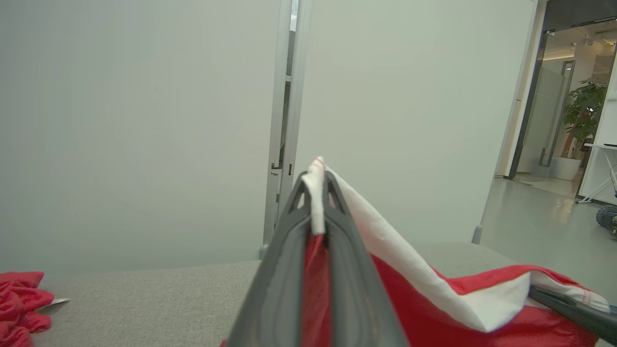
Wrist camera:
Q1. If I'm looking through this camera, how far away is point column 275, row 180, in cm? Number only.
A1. 71.3

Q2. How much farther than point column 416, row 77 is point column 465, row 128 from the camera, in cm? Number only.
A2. 13.2

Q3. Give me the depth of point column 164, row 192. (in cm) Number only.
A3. 61.3

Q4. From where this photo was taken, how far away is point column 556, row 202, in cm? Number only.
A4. 271.4

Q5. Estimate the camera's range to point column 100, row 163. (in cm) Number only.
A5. 54.9

